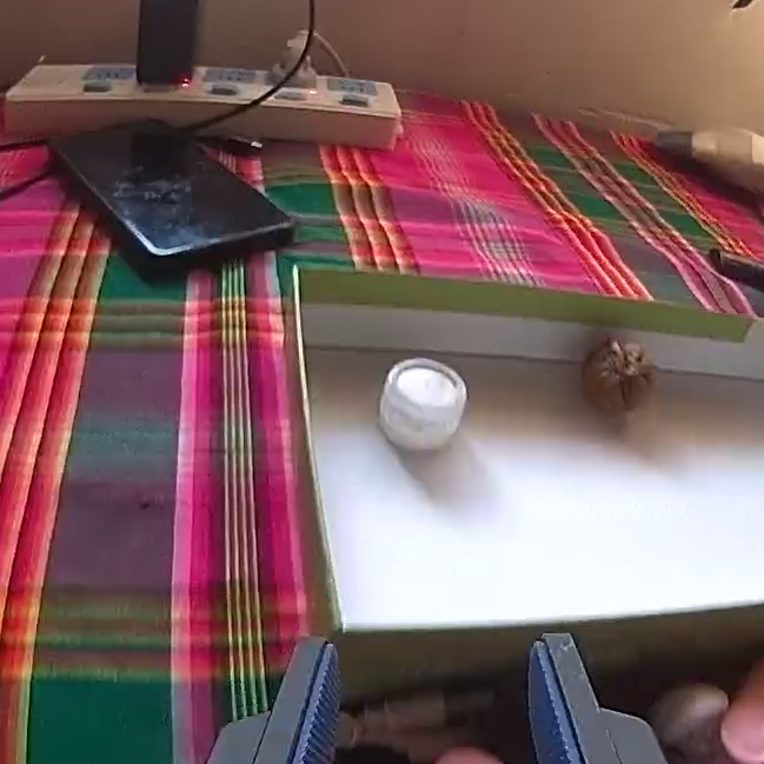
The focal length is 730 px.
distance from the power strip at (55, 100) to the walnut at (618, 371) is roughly 36.2 cm
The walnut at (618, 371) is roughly 2.8 cm across.
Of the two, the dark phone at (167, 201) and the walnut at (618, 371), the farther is the dark phone.
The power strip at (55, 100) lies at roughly 35.4 cm from the camera.
